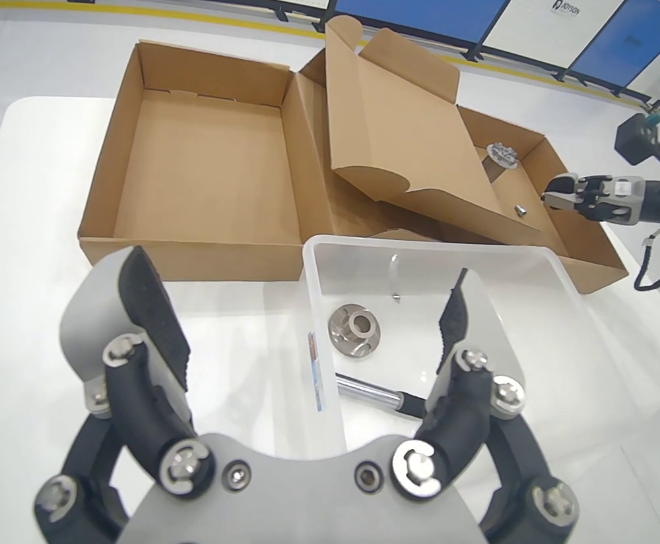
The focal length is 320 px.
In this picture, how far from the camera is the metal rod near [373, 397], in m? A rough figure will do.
about 0.31 meters

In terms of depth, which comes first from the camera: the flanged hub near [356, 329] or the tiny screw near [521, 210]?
the flanged hub

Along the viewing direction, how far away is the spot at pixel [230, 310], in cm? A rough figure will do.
about 31 centimeters

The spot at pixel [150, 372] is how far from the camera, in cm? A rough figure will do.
about 8 centimeters

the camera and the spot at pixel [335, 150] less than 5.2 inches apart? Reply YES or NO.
NO

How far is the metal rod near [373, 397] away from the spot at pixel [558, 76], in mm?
about 3980 millimeters

